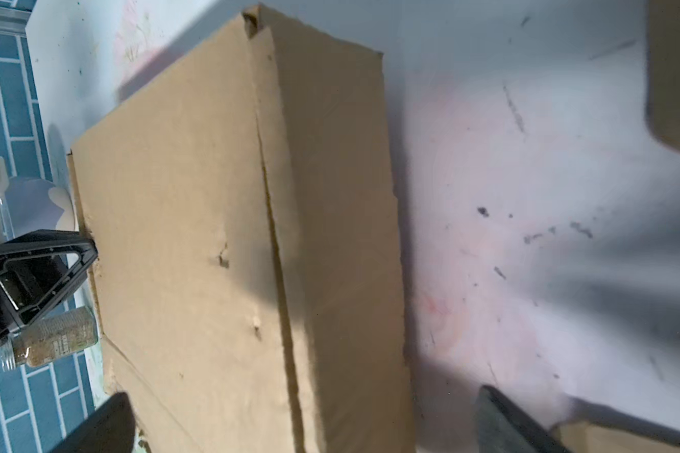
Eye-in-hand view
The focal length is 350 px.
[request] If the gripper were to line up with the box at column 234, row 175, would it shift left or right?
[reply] Left
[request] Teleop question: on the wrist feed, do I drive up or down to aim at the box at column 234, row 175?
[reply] Up
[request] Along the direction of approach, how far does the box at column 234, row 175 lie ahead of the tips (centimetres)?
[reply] Roughly 3.1 centimetres
